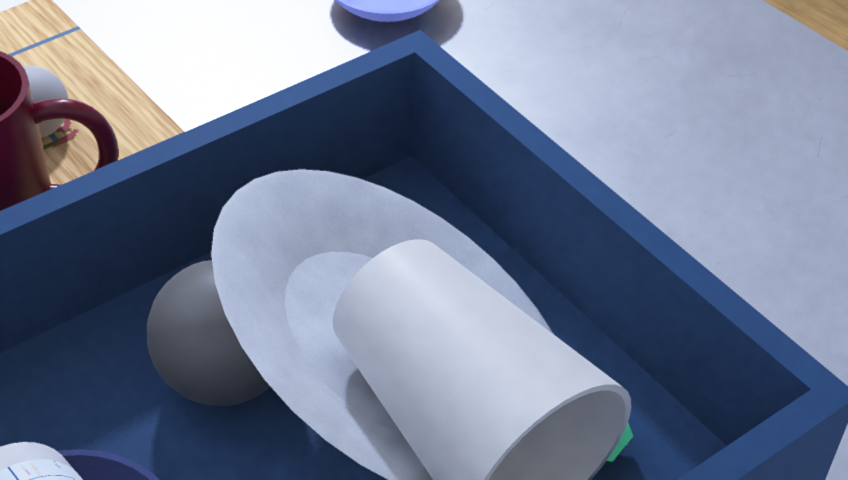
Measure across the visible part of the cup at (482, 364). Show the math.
True size ~ 6.9 cm
Endpoints: (415, 453), (522, 312)
Size in the image = sqrt((522 - 415)**2 + (453 - 312)**2) = 177 px
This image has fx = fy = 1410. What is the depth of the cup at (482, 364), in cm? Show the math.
Depth = focal length * true size / size in the image = 1410 * 6.9 / 177 = 55.0 cm
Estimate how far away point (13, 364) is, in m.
0.669
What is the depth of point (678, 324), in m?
0.639
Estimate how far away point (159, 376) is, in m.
0.667
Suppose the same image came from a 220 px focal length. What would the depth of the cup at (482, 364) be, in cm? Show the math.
Depth = focal length * true size / size in the image = 220 * 6.9 / 177 = 8.6 cm
